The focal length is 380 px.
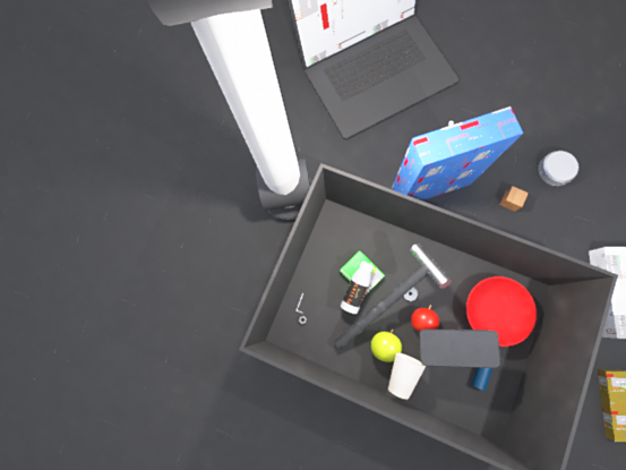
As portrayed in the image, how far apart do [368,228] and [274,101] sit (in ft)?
1.555

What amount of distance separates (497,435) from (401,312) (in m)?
0.341

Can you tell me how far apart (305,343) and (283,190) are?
0.371 meters

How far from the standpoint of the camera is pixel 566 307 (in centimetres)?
79.9

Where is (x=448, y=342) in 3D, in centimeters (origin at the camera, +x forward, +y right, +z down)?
(79.8, 29.0, 23.0)

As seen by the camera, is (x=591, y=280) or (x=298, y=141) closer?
(x=591, y=280)

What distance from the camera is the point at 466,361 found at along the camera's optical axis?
0.785m

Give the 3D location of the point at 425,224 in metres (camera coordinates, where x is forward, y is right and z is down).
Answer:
(0.852, 0.255, -0.023)

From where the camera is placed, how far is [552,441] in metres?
0.677

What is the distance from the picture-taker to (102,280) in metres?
0.981

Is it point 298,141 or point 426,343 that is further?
point 298,141

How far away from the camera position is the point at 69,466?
892 mm

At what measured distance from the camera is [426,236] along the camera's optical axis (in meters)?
0.931

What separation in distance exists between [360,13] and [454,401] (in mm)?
989

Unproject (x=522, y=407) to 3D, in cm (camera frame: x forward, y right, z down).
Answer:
(81.4, 45.8, 37.7)

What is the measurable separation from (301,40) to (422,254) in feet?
2.042

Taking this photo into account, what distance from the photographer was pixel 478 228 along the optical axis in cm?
73.8

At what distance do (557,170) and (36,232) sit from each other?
4.449 ft

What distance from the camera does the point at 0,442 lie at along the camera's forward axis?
0.914m

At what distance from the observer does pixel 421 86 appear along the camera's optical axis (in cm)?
102.3
